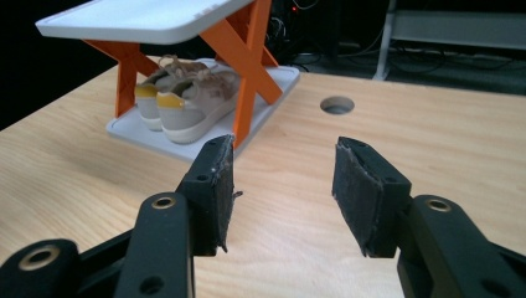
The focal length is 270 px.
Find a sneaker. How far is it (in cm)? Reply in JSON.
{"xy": [200, 99], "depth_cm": 35.5}
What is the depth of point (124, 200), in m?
0.32
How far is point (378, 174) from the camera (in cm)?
7.6
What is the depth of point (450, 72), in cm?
155.9
